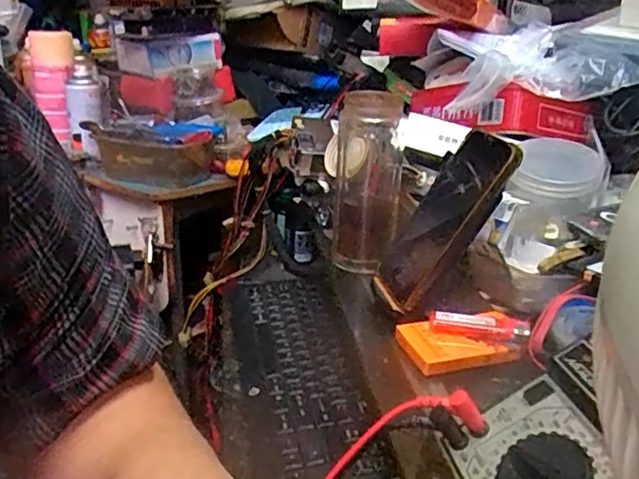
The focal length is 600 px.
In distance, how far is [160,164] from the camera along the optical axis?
0.855 meters

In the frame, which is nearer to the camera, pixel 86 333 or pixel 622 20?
pixel 86 333

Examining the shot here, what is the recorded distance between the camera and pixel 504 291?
53.1 centimetres

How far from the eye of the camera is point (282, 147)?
0.821 metres

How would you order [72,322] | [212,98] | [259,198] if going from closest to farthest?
[72,322]
[259,198]
[212,98]

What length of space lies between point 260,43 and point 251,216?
359 millimetres

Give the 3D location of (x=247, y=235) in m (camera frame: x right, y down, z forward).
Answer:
(-0.104, -0.006, 0.862)

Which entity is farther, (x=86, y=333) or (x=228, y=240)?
(x=228, y=240)

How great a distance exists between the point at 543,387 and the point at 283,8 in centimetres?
88.1

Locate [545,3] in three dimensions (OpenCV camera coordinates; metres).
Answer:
(0.329, -0.343, 0.868)

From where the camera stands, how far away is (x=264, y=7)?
3.254 ft

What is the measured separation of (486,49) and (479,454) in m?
0.449

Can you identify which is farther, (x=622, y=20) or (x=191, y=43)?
(x=191, y=43)

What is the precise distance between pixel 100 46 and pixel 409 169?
81.8cm

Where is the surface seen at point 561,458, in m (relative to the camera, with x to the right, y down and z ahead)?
(0.119, 0.107, 0.293)

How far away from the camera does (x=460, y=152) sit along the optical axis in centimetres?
58.6

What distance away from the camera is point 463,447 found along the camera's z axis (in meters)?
0.330

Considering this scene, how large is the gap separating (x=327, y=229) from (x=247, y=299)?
155 mm

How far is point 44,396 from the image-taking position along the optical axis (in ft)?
1.011

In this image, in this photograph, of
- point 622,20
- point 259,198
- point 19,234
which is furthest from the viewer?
point 259,198

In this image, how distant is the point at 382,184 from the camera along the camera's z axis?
64.4 centimetres

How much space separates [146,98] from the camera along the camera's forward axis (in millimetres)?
1000

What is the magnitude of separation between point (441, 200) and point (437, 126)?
8.2 centimetres
